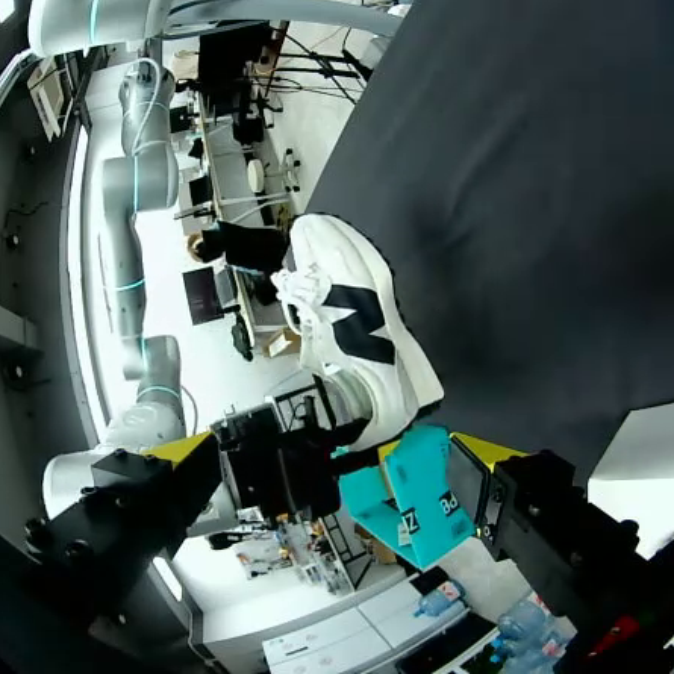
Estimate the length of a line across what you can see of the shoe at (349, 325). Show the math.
True size ~ 28.8 cm
Edge pixels: (301, 217), (398, 435)
Apparent size = sqrt((398 - 301)**2 + (435 - 217)**2) = 239 px
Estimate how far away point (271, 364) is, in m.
3.423
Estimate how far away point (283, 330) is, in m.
2.933
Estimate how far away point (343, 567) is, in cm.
254.2
